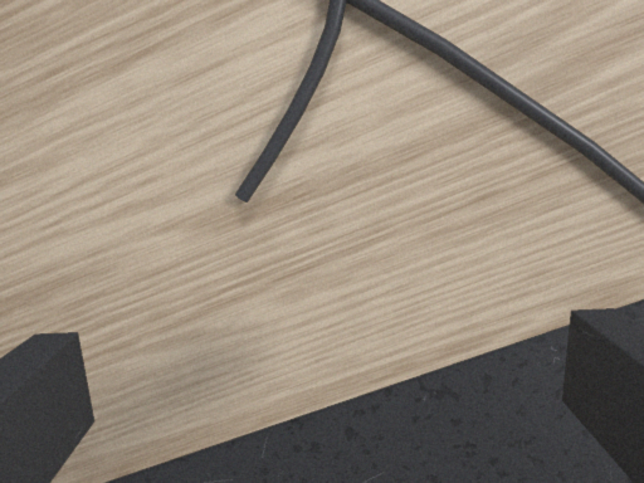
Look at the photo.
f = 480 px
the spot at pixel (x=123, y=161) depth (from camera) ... 184 millimeters.
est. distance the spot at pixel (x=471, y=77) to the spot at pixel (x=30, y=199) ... 174 millimeters.
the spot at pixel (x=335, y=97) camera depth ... 175 millimeters.
